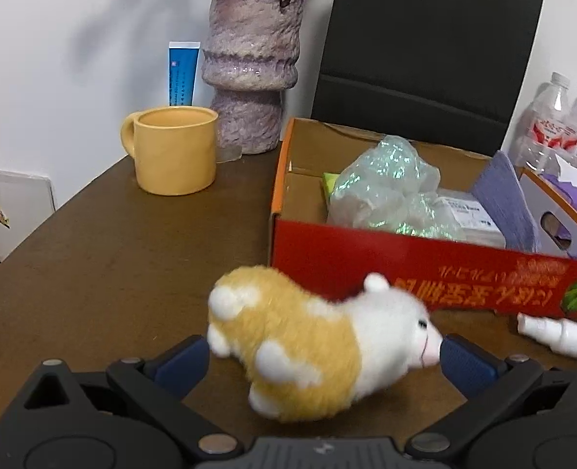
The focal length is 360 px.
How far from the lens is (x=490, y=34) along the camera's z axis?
34.0cm

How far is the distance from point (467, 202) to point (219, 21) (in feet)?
1.19

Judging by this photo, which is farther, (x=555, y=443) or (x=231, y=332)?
(x=231, y=332)

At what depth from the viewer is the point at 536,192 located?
0.39m

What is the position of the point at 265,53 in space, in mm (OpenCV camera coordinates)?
(-32, -222, 408)

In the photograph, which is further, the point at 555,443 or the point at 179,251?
the point at 179,251

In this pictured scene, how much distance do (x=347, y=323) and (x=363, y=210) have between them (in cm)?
8.7

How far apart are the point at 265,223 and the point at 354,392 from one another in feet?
0.69

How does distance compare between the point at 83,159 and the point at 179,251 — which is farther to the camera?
the point at 83,159

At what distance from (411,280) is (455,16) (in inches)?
12.85

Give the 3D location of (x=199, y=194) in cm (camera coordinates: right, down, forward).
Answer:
(-9.7, -4.3, 38.5)

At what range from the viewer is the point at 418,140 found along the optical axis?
42.7 centimetres

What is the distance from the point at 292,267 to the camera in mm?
240

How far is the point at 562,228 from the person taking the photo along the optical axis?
1.094 ft

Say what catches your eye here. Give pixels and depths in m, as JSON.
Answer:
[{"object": "black paper bag", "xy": [426, 48], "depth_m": 0.370}, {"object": "yellow-and-white plush toy", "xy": [319, 345], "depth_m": 0.160}, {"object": "yellow mug", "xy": [173, 149], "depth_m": 0.349}, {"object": "purple vase", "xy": [251, 66], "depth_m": 0.416}, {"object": "red cardboard box", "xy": [426, 262], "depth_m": 0.233}]

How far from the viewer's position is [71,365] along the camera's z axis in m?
0.19

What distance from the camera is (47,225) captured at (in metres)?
0.31

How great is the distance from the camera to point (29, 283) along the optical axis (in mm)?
240
